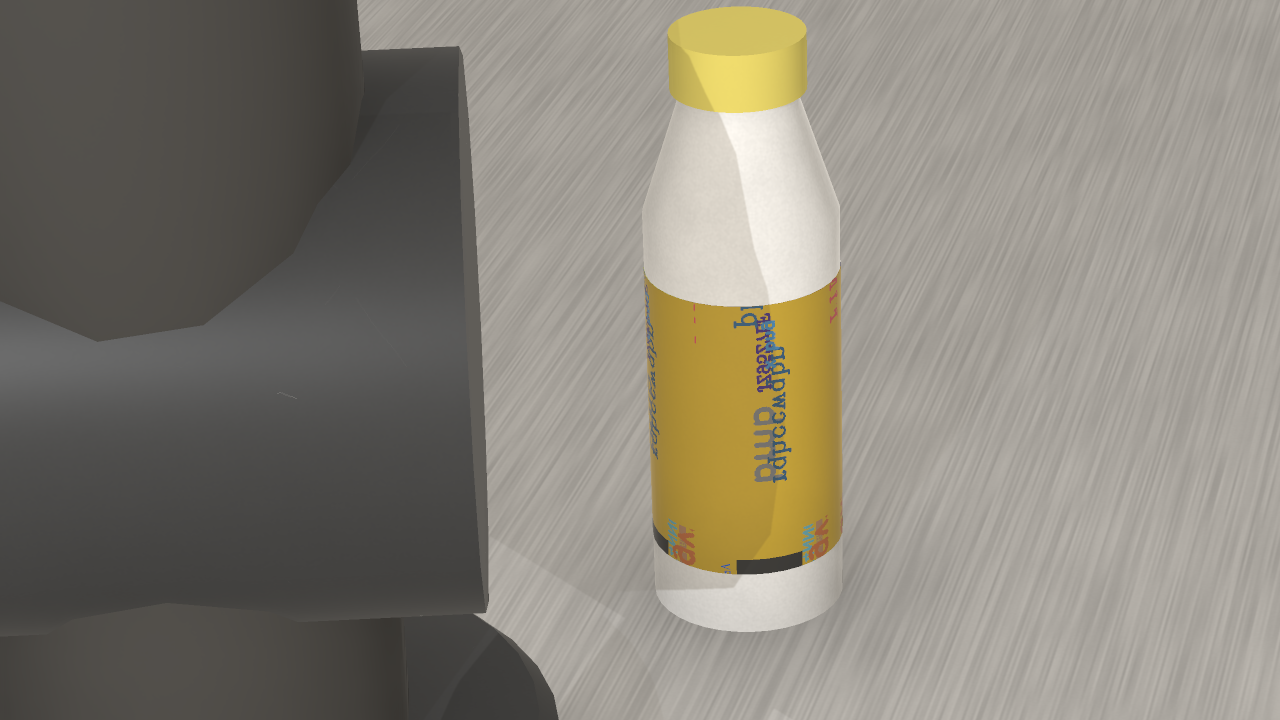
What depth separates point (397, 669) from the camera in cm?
67.6

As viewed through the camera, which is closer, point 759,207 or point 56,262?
point 56,262

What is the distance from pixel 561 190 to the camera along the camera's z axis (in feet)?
3.343

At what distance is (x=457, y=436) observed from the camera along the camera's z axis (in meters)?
0.606

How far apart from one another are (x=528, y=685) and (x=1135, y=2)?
0.514m

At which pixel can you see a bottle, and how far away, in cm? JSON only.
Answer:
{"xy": [743, 332], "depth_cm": 75.4}

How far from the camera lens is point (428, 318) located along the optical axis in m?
0.602

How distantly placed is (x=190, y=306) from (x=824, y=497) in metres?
0.222

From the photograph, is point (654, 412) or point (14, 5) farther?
point (654, 412)

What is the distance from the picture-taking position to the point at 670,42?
743 mm

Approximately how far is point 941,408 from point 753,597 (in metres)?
0.121

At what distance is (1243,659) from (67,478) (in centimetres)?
28.9

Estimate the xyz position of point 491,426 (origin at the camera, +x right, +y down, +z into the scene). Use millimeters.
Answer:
(-38, 17, 883)

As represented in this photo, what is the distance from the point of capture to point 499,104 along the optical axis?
108.1 centimetres

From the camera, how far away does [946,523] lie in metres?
0.830

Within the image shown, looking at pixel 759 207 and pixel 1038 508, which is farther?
pixel 1038 508

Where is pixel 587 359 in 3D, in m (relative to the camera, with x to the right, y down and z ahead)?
(-0.014, 0.000, 0.917)

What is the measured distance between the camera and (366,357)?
602 millimetres
